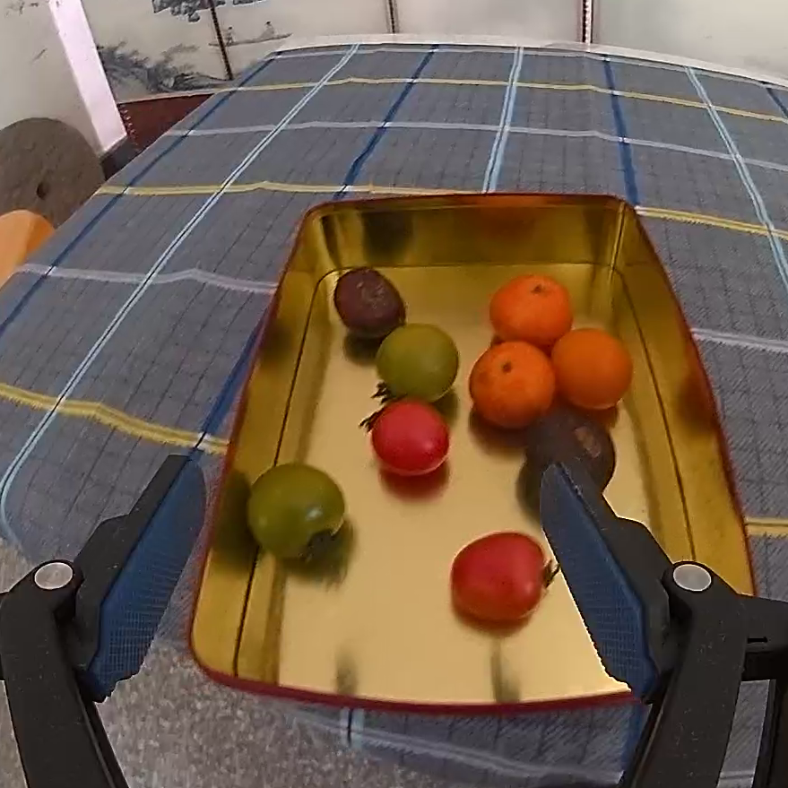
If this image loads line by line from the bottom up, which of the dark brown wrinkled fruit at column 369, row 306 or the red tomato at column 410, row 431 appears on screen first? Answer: the red tomato
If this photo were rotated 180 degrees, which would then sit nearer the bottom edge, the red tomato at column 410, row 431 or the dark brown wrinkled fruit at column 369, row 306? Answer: the dark brown wrinkled fruit
